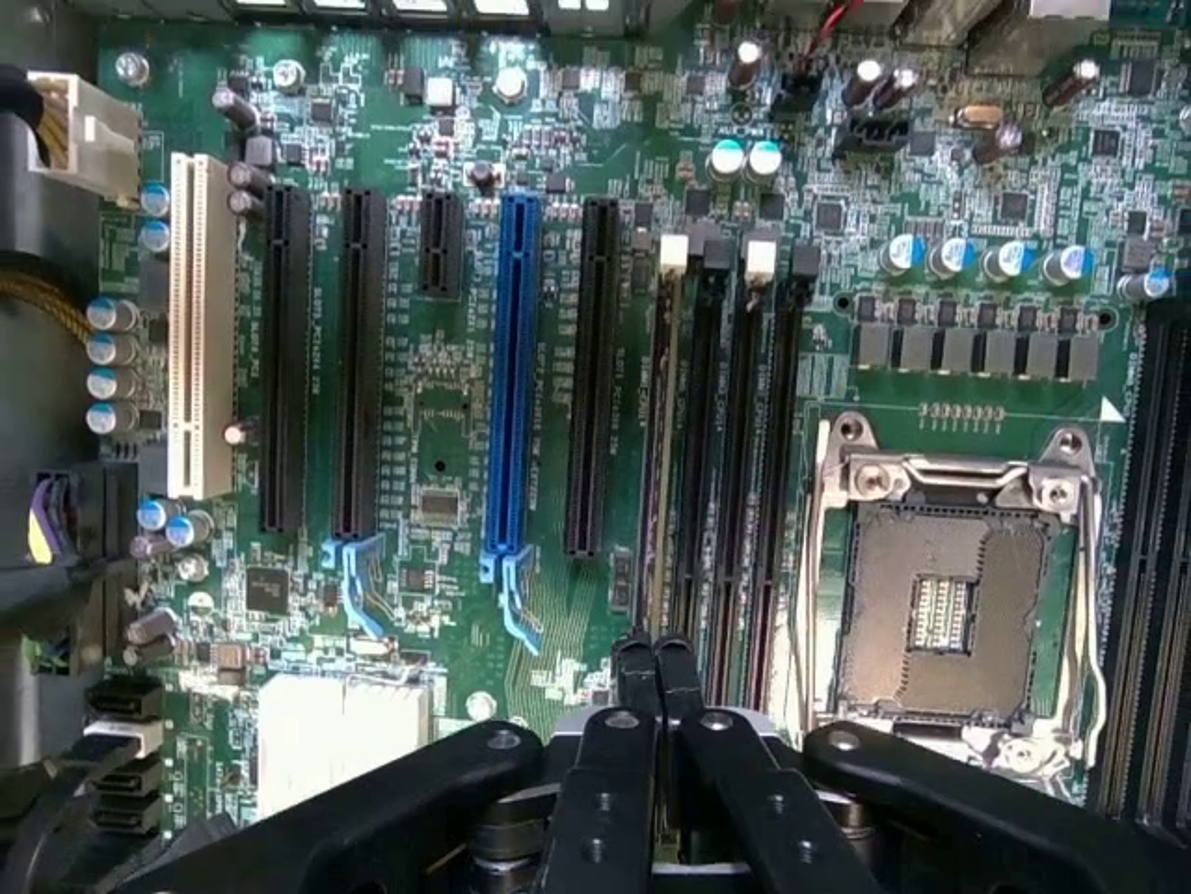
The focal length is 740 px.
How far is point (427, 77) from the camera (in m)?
0.187
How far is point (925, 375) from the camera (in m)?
0.188
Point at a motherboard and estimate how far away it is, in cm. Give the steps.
Pixel: (721, 330)
Endpoints: (94, 427), (1135, 395)
Size in the image = sqrt((1135 - 94)^2 + (427 - 395)^2) = 1041 px
Physical size ≈ 27.0 cm
Distance = focal length * physical size / size in the image = 740 * 27.0 / 1041 = 19.2 cm
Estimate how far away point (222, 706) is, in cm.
20.6
